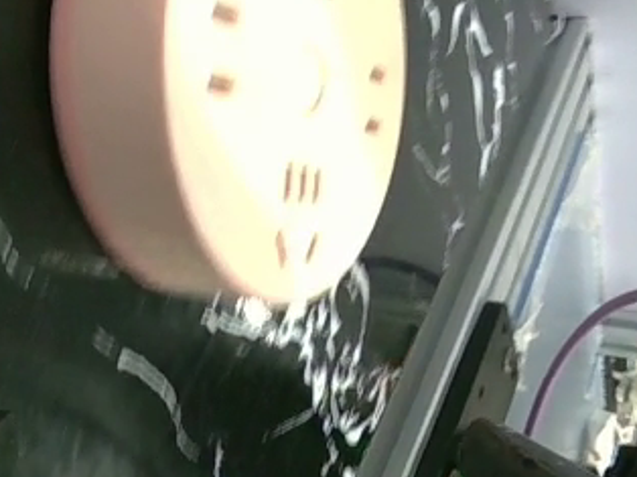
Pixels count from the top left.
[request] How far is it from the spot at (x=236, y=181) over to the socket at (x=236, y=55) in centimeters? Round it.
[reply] 2 centimetres
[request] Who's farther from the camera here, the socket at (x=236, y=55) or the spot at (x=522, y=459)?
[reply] The socket at (x=236, y=55)
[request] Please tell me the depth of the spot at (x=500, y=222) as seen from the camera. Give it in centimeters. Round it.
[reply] 42 centimetres
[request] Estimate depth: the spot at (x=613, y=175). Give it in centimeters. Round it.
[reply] 60 centimetres
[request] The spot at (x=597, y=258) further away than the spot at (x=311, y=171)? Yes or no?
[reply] Yes
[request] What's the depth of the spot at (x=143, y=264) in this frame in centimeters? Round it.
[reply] 17 centimetres
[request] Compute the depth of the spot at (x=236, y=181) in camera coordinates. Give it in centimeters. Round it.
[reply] 16 centimetres
